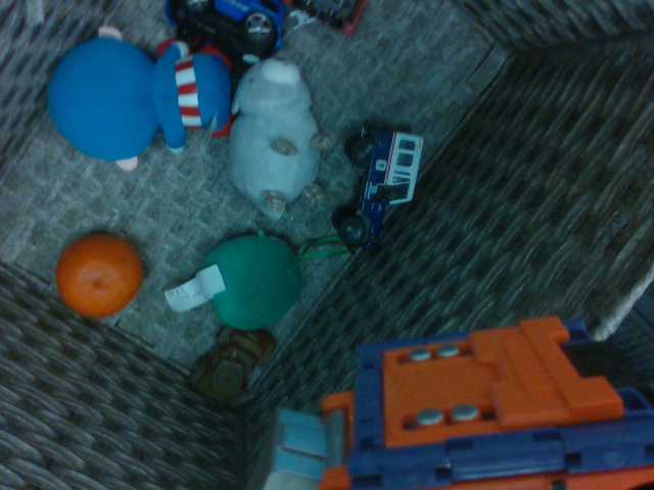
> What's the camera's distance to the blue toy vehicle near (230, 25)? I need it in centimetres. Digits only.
42.4
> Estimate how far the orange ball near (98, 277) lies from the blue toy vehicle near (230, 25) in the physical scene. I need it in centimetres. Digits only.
20.3
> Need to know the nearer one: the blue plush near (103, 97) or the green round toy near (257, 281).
blue plush
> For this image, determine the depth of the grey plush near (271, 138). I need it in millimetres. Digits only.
422
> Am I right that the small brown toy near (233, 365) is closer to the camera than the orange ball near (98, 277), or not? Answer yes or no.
no
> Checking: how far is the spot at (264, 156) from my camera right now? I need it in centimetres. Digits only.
42.7
